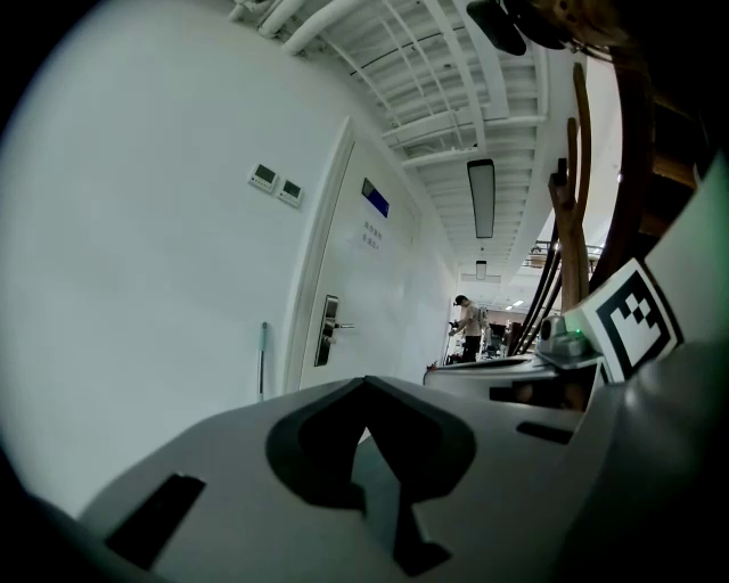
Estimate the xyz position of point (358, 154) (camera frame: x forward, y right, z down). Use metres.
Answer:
(0.835, -0.033, -0.793)

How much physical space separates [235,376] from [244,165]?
71.3 centimetres

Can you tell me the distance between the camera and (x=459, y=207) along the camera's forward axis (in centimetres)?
198.8

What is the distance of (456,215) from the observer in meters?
2.189

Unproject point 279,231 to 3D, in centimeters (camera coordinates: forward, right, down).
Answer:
(57.3, -30.8, -21.9)

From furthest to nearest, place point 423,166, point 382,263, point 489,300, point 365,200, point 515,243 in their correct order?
point 489,300 > point 515,243 > point 423,166 > point 382,263 > point 365,200

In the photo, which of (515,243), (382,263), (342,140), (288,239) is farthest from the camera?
(515,243)

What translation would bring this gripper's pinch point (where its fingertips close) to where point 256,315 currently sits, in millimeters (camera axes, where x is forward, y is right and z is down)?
(425, -378, 32)

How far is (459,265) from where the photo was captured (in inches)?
162.94

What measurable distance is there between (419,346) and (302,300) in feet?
5.668

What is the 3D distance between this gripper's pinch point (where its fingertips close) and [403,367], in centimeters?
173.3

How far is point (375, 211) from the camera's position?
101.6 centimetres

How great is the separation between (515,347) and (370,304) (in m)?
2.610

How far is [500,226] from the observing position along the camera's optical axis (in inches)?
82.37

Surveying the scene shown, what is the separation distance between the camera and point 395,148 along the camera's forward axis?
1.175m

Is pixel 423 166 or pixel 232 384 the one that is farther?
pixel 423 166

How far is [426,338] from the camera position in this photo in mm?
2181

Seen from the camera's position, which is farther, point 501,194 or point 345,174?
point 501,194

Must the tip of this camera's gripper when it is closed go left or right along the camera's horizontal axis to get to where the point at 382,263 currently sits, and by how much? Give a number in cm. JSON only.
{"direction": "right", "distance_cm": 11.3}

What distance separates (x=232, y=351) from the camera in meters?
0.468

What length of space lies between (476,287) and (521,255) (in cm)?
211.9

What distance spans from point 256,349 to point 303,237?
0.459m

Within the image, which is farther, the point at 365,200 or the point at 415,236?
the point at 415,236

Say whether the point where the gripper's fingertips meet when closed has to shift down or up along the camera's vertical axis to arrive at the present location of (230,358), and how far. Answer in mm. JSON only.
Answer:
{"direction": "down", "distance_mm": 166}

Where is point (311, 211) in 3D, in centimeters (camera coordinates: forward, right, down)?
(65.9, -21.8, -33.5)

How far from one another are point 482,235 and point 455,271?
189.3cm

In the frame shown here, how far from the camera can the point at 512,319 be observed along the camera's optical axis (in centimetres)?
454.9
